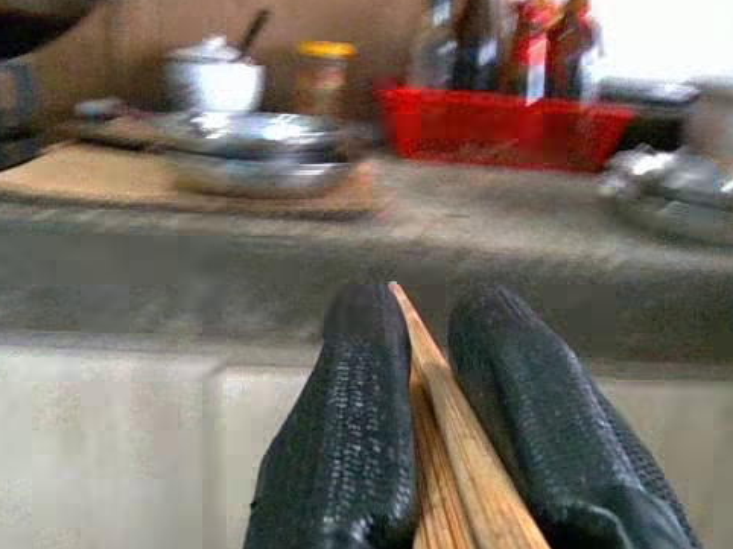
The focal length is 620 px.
Need the closer of the surface at <698, 315> and the chopsticks near <463, 505> to the camera.

The chopsticks near <463, 505>.

At what distance from the camera does the surface at <484, 353> appear?

About 7.6 cm.

Camera-wise, the surface at <488, 315> or the surface at <230, 277>, which is closer?

The surface at <488, 315>.

